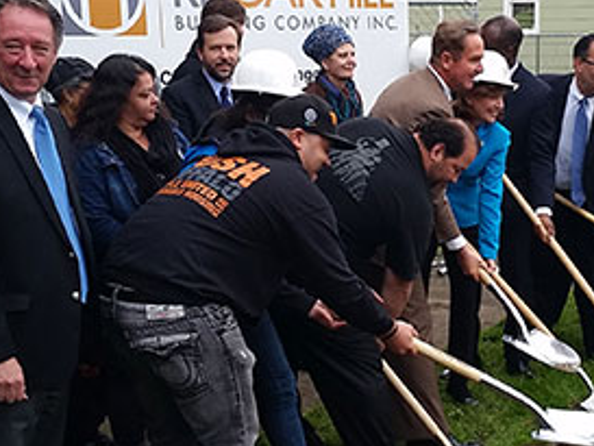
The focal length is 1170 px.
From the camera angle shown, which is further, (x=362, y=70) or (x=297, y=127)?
(x=362, y=70)

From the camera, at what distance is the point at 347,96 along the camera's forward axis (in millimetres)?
6576

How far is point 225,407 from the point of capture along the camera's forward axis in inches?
159

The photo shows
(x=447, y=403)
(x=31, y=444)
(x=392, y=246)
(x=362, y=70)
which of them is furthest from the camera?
(x=362, y=70)

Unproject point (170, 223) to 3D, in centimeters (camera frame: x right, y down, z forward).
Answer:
(-42, 0, 401)

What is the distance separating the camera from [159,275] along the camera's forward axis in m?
3.95

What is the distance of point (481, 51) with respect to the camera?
5.94 m

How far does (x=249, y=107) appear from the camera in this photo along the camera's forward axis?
15.1ft

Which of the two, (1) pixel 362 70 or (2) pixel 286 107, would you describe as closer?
(2) pixel 286 107

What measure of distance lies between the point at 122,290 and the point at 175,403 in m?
0.47

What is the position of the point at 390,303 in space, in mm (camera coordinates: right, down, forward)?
(404, 345, 5002)

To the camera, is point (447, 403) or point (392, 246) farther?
point (447, 403)

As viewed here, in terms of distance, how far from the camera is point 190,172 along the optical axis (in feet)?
13.6

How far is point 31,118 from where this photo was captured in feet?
12.8

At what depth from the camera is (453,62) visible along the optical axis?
594 centimetres

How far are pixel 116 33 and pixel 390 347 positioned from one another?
375 cm

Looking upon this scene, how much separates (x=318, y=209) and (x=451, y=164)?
47.1 inches

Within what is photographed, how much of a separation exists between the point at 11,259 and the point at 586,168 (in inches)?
166

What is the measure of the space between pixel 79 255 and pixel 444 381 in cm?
325

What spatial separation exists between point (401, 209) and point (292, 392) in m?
0.87

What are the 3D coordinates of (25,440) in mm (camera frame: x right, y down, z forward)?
(-869, 699, 3878)

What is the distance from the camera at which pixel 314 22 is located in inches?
352

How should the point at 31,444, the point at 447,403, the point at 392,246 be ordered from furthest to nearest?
the point at 447,403, the point at 392,246, the point at 31,444
